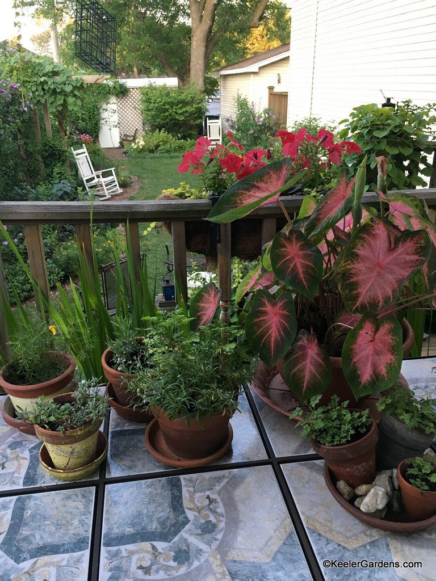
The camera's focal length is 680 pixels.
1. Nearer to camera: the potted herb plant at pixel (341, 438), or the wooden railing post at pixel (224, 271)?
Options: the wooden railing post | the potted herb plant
the potted herb plant
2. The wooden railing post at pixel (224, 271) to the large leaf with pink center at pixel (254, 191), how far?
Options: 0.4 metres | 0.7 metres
0.7 metres
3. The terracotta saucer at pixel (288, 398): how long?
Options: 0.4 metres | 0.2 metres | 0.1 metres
0.4 metres
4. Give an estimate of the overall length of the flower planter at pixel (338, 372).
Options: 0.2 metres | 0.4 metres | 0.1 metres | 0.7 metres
0.4 metres
